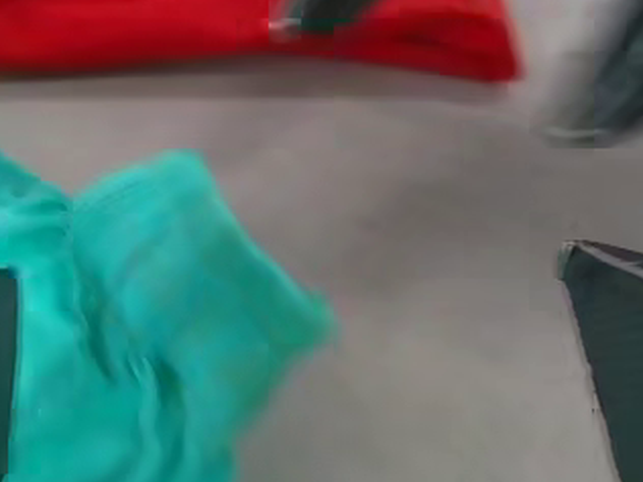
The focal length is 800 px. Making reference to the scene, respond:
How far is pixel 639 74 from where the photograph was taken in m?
0.143

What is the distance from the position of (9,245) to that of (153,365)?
4.9 cm

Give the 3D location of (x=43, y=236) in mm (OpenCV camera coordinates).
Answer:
(-68, -1, 188)

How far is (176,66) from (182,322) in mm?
155

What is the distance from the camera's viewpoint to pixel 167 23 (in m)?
0.272

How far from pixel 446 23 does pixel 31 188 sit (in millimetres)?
152

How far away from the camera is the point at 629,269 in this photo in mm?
91

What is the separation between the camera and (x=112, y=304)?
0.566ft

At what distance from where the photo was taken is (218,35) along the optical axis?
27.3cm

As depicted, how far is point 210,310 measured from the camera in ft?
0.580

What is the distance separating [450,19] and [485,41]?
1.5 cm

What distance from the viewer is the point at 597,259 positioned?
0.099 m

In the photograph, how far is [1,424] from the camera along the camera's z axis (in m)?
0.089

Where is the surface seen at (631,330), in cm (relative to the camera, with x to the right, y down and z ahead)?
(3.3, 1.0, 9.1)

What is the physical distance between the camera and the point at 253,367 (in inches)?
6.91

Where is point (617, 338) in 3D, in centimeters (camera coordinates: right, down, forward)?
(3.2, 1.1, 9.4)
